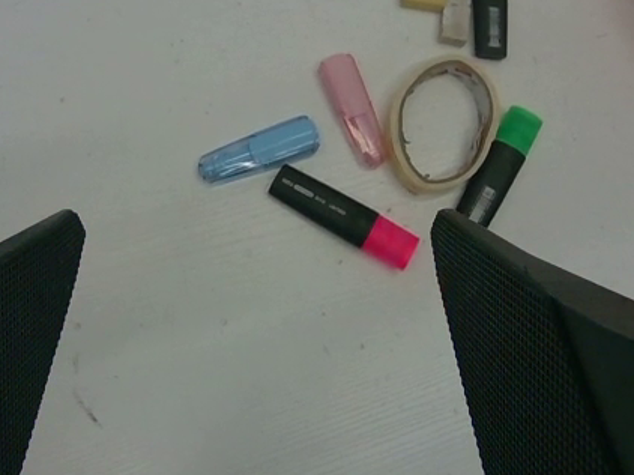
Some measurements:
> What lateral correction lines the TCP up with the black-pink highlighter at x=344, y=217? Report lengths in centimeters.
5.0 centimeters right.
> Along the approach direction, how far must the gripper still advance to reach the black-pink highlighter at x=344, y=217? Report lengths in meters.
0.146 meters.
